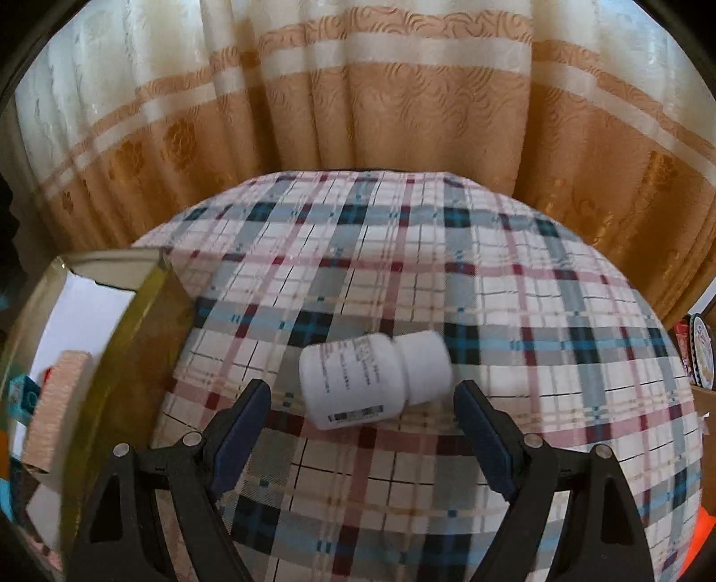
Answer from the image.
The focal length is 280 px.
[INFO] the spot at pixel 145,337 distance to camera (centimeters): 11.3
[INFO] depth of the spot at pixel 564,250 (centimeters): 16.6
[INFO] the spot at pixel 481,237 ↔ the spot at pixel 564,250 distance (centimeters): 7.2
